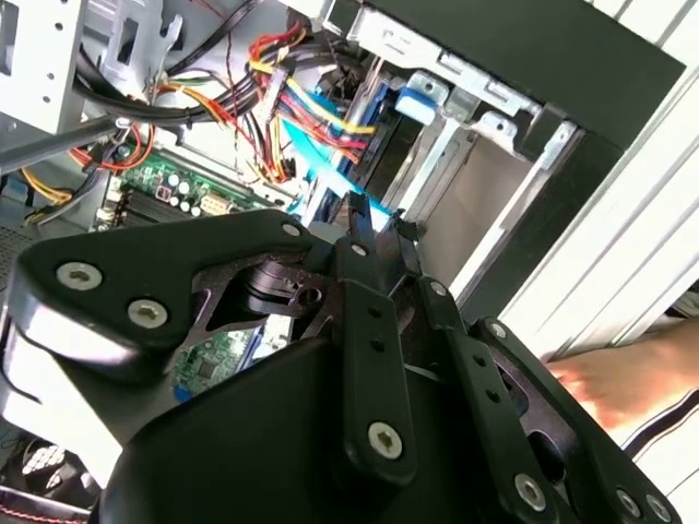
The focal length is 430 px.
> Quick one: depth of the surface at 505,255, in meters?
0.201 m.
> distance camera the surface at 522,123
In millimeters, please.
186 mm.
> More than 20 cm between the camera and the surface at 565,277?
Yes.
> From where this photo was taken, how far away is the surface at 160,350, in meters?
0.065 m.
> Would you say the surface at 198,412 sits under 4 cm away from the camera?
No.
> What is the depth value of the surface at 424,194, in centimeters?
37.0 cm.
